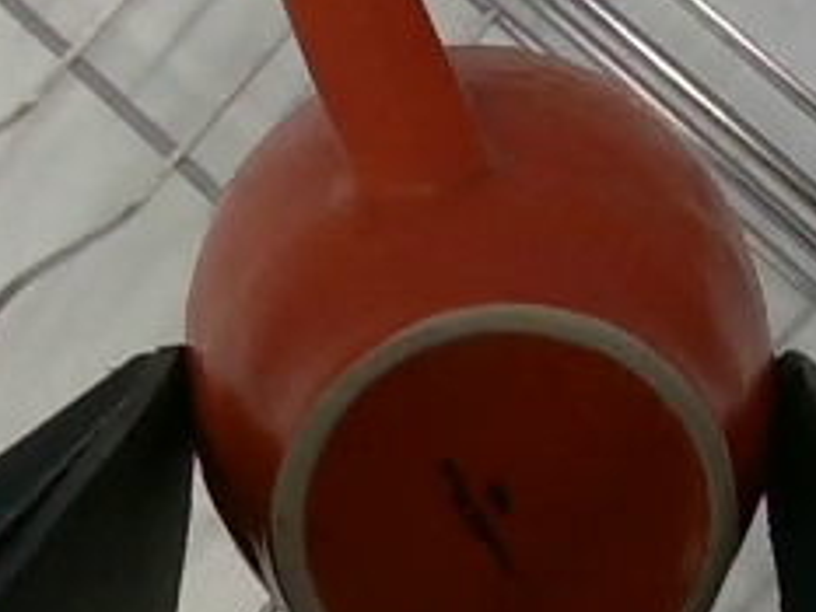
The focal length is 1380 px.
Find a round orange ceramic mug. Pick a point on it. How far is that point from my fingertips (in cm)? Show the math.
Where the fingertips would meet: pixel (473, 366), depth ≈ 14.9 cm
Round orange ceramic mug: pixel (478, 333), depth ≈ 10.7 cm
Forward = object depth - fingertip depth = 10.7 - 14.9 = -4.2 cm
Right of the fingertips ≈ 0.1 cm
Down from the fingertips ≈ -0.8 cm
Distance = sqrt(forward^2 + right^2 + down^2) = sqrt((-4.2)^2 + 0.1^2 + (-0.8)^2) = 4.3 cm
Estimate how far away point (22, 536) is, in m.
0.095
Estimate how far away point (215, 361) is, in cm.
12.5
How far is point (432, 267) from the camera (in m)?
0.110
